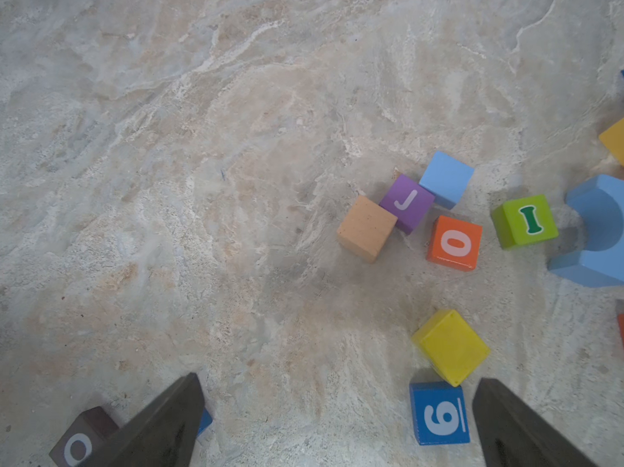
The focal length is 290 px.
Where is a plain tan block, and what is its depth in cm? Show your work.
Location: (367, 227)
Edges: (346, 216), (385, 241)
Apparent span = √((385 - 346)² + (241 - 216)²) = 46 px
Real span ≈ 3.0 cm
Distance = focal length × real span / apparent span = 290 × 3.0 / 46 = 18.9 cm
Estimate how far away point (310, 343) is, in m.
0.202
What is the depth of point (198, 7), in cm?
28.3
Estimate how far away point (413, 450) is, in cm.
18.2
